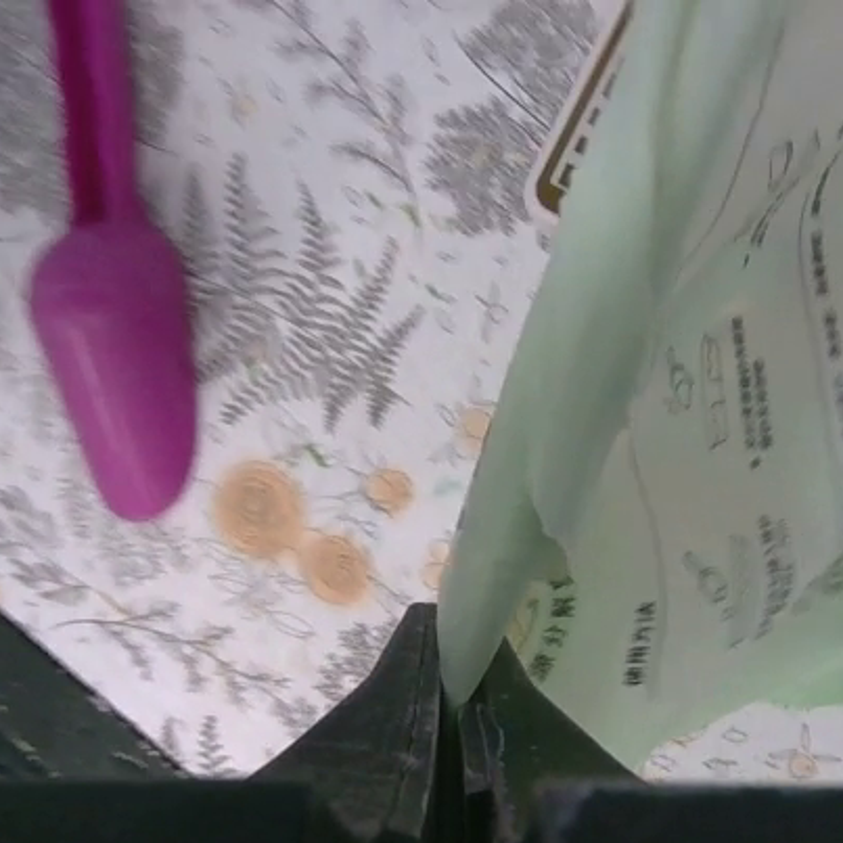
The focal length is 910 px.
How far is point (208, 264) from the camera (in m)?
0.361
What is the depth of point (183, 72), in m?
0.355
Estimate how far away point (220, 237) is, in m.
0.359
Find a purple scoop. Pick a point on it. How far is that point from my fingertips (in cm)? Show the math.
Where the fingertips would meet: pixel (453, 624), depth ≈ 14.9 cm
Purple scoop: pixel (107, 281), depth ≈ 33.1 cm
Ahead = object depth - fingertip depth = 33.1 - 14.9 = 18.2 cm
Right of the fingertips ≈ -12.8 cm
Down from the fingertips ≈ -10.3 cm
Straight-line distance = sqrt(ahead^2 + right^2 + down^2) = sqrt(18.2^2 + (-12.8)^2 + (-10.3)^2) = 24.5 cm
